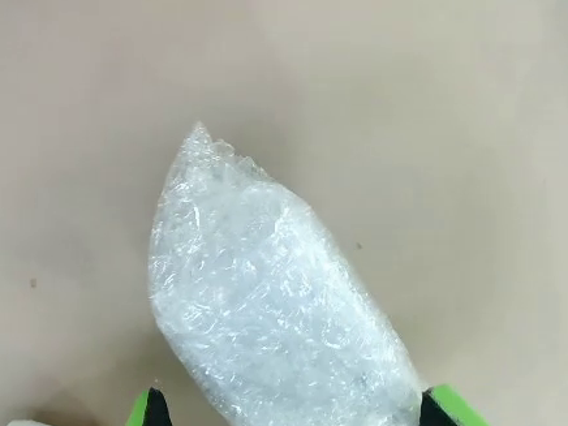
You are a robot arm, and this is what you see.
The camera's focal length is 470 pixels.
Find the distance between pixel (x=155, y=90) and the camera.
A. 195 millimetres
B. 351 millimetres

A.

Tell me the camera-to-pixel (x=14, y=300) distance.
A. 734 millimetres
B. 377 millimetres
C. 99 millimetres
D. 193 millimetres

D.

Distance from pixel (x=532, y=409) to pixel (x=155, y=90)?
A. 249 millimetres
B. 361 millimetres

A.

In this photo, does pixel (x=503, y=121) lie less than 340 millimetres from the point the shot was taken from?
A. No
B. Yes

B.

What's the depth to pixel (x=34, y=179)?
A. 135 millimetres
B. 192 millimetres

B.

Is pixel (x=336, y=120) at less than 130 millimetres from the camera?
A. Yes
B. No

B.

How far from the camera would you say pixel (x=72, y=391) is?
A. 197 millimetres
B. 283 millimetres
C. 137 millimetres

A.

